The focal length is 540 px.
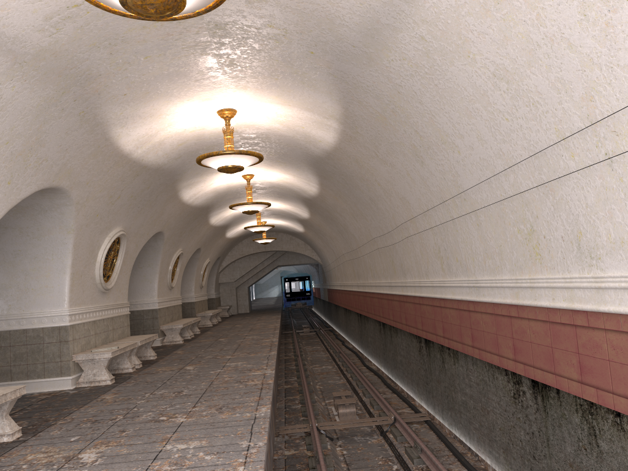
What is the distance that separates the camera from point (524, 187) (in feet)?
15.0

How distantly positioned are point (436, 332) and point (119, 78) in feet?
18.0

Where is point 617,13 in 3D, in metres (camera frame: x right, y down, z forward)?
(1.57, -1.15, 2.82)

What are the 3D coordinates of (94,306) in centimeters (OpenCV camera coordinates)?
(-388, 127, 963)

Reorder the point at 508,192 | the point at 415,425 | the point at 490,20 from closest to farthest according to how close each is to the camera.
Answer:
the point at 490,20, the point at 508,192, the point at 415,425

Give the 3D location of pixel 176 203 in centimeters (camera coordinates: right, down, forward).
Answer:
(-319, -73, 1259)

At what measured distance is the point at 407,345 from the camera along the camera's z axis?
1059 centimetres

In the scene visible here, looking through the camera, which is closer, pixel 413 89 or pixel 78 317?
pixel 413 89

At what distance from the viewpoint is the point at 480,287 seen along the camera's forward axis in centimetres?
609

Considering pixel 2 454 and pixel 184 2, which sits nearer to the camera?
pixel 184 2

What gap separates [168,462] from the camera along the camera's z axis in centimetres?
433

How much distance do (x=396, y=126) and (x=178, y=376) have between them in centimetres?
528

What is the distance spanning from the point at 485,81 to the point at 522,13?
2.92 ft

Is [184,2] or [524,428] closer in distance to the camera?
[184,2]

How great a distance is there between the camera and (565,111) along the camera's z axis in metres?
3.63

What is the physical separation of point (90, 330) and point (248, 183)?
5141mm

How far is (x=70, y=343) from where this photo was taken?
8484 millimetres

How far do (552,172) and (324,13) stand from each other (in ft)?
8.05

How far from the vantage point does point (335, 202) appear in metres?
13.1

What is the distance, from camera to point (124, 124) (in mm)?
7293

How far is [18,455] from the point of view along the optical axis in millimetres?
4887

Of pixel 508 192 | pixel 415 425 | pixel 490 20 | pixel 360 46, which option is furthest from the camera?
pixel 415 425

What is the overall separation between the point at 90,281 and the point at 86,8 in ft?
19.0
